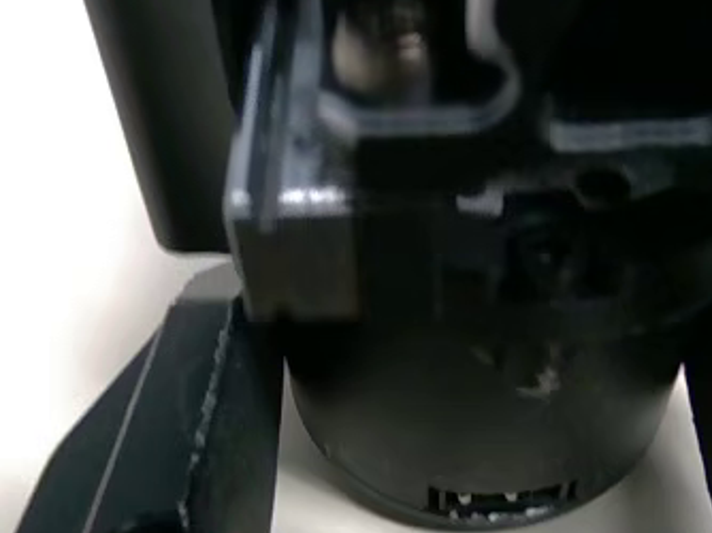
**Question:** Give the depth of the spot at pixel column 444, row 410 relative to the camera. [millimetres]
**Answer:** The depth is 75 millimetres.

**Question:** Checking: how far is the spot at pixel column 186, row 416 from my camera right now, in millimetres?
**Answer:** It's about 67 millimetres away.

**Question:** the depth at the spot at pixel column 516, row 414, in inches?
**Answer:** Somewhere near 2.9 inches.

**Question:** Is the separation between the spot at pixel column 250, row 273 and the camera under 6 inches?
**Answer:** yes

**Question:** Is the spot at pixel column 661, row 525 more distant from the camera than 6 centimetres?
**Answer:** yes

